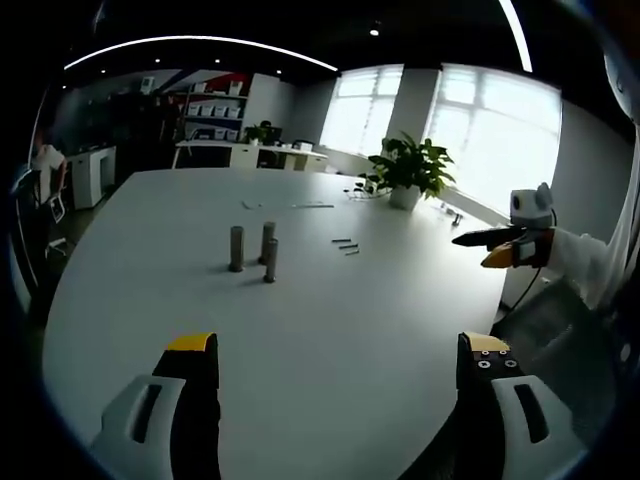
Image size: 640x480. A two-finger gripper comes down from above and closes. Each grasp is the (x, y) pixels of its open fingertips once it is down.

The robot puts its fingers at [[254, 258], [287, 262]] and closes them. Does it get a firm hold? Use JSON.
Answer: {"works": true}

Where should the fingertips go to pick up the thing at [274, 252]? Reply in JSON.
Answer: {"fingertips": [[265, 251], [277, 270]]}

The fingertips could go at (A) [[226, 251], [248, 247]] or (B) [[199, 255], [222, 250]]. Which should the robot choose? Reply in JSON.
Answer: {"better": "A", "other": "misses"}

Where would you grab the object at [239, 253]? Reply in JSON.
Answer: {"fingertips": [[222, 248], [251, 249]]}

